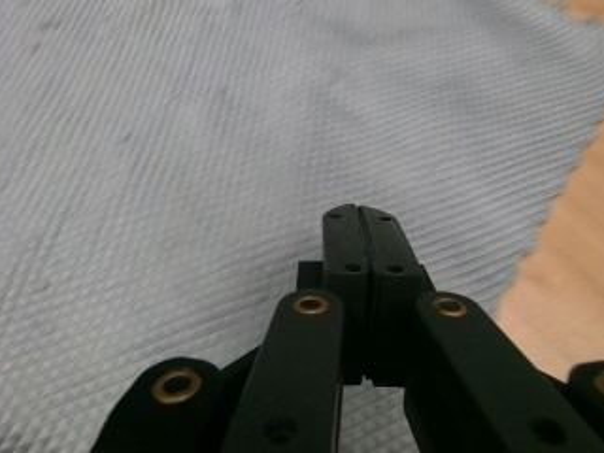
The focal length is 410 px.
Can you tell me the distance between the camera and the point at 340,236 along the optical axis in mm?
92

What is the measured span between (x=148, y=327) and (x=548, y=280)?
132mm

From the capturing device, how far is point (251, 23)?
7.47 inches

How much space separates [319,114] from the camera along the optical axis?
171 mm

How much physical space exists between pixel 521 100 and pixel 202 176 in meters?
0.133

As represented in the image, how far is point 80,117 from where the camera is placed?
173mm

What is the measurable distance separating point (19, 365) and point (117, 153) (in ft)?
0.267

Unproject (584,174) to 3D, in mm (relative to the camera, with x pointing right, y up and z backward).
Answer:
(103, 19, -144)

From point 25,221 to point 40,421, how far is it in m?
0.070

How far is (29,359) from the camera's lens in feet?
0.427

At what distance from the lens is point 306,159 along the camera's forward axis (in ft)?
0.535

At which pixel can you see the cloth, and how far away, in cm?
(159, 140), 16.8 cm

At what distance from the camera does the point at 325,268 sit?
0.079 metres

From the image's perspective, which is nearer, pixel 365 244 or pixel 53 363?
pixel 365 244

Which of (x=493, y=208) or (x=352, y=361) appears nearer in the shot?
(x=352, y=361)

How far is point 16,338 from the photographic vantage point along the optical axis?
0.133 m

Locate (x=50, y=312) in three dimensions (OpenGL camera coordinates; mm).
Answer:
(-82, -28, -137)

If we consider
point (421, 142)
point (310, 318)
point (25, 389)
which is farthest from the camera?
point (421, 142)
